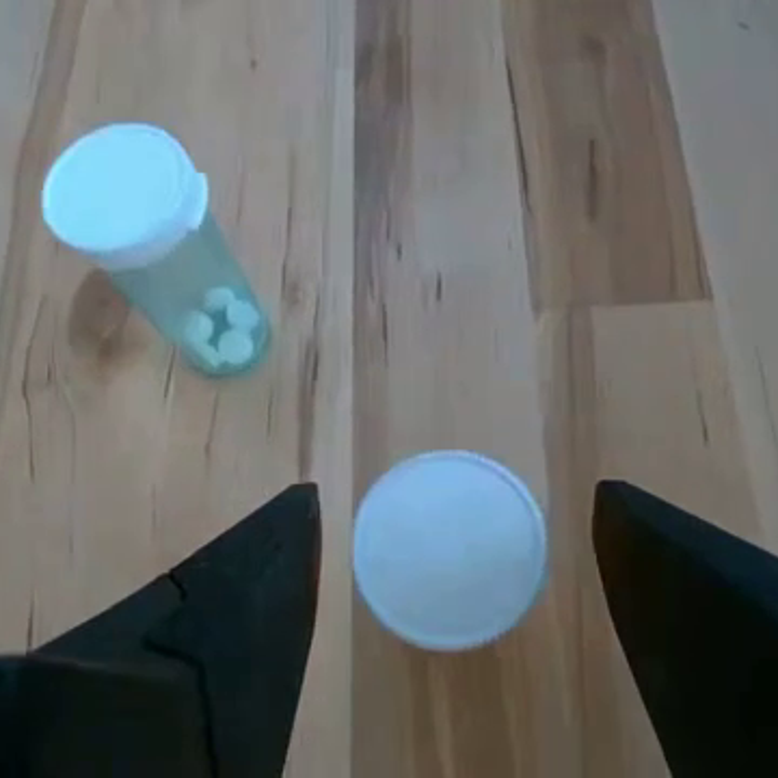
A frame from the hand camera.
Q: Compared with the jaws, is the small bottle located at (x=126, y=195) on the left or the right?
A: left
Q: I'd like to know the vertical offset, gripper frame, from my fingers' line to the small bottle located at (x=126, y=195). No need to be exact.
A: up: 5 cm
